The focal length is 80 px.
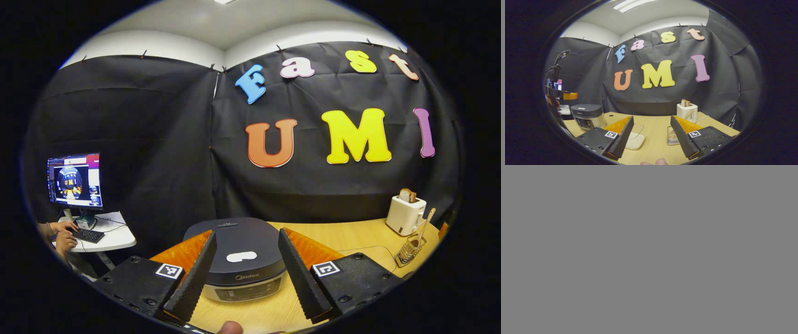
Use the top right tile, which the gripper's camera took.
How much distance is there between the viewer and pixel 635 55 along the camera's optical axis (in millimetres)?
952

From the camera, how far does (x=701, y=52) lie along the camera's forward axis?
1.895 ft

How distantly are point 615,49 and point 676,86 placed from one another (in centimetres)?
139.8

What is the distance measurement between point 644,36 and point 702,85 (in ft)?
3.79

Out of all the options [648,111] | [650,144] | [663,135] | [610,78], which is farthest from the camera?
[610,78]

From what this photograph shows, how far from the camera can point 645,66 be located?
2.824ft

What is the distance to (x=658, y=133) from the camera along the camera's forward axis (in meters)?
0.40

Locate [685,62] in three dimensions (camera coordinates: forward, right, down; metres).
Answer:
(0.670, 0.361, -0.311)

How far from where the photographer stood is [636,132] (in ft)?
1.43

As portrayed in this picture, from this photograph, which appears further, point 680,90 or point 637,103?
point 637,103

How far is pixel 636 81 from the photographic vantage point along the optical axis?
89.9 cm

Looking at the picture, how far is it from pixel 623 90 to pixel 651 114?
1.640 ft

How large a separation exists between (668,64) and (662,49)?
0.26 m

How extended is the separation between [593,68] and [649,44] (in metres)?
1.01

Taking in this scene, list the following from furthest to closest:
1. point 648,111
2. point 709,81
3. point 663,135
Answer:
1. point 648,111
2. point 709,81
3. point 663,135

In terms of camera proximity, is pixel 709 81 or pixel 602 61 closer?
pixel 709 81

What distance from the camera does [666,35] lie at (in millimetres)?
781

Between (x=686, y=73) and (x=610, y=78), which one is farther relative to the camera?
(x=610, y=78)

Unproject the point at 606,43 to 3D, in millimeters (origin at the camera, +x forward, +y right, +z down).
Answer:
(1292, -1112, -1296)

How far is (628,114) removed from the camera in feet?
2.98

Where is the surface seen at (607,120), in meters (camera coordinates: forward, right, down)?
(0.621, -0.445, 0.370)

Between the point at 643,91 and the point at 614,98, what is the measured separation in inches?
19.80

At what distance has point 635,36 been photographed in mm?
1023
